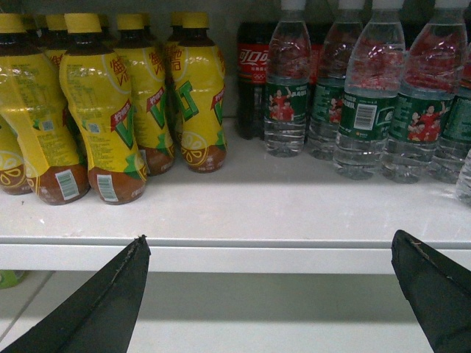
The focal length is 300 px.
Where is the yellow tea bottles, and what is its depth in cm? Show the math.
Location: (104, 111)
Edge pixels: (73, 115), (131, 98)
Size in pixels = sqrt((131 - 73)^2 + (115 - 98)^2) = 60 px
Actual size: about 5.9 cm
Depth = focal length * actual size / size in pixels = 300 * 5.9 / 60 = 29.5 cm
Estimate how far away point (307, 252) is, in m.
0.301
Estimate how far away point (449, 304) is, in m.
0.077
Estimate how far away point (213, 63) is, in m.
0.352
